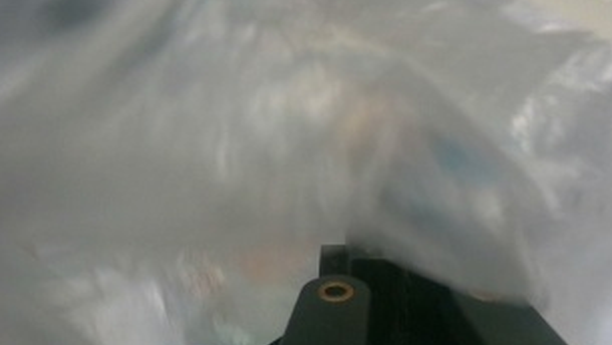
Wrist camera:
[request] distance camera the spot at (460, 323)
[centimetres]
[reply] Roughly 6.4 cm
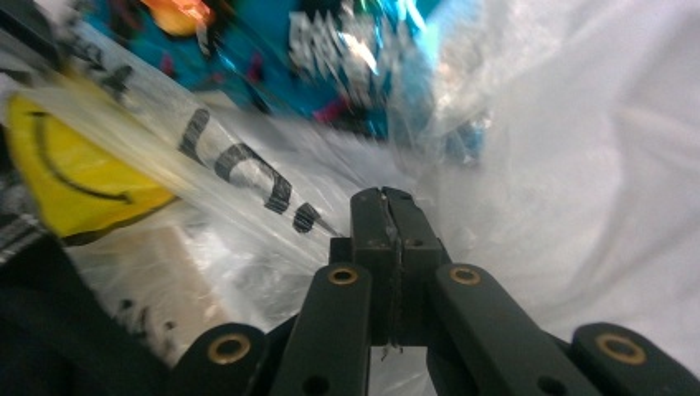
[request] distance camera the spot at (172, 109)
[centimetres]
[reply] Roughly 15.7 cm
